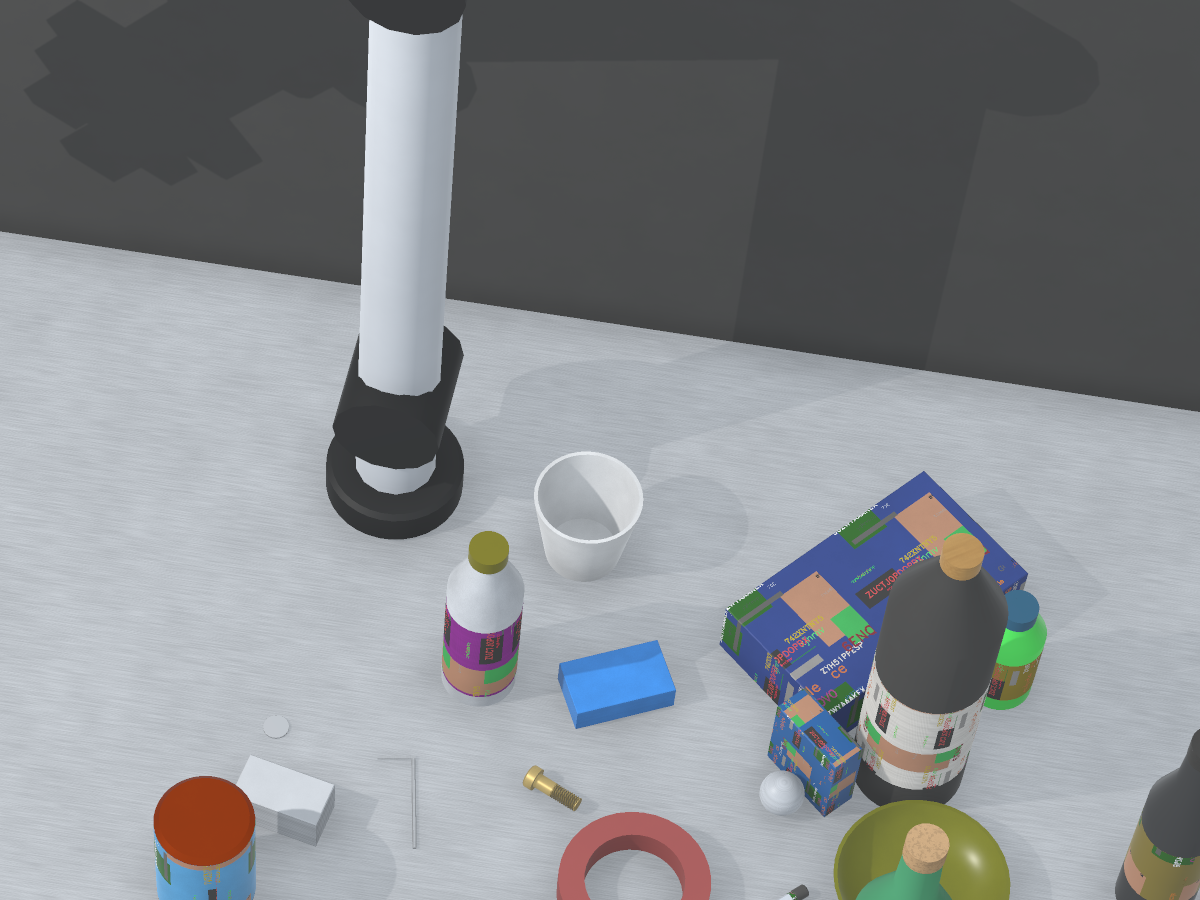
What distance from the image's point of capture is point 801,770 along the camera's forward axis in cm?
309.1

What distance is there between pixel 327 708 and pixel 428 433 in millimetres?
229

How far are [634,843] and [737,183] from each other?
524 millimetres

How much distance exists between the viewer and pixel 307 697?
10.273 ft

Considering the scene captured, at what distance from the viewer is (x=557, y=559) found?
125.34 inches

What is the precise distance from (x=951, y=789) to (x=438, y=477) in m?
0.476

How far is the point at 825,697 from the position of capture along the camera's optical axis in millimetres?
3097

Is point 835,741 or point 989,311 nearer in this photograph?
point 835,741

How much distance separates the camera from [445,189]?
2.892 metres

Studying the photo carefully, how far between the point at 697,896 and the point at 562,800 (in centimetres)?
13.3

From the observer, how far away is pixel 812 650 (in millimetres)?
3119

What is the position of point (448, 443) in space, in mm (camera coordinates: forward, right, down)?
(3228, -121, -5)

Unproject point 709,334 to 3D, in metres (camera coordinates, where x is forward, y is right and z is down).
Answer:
(3.341, 0.090, -0.095)

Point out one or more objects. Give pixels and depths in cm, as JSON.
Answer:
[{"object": "ball", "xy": [782, 793], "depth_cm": 307.5}, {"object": "bottle", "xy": [482, 623], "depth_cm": 303.3}]

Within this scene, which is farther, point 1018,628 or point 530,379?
point 530,379

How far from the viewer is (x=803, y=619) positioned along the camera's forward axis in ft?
10.283

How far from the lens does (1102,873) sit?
10.145ft
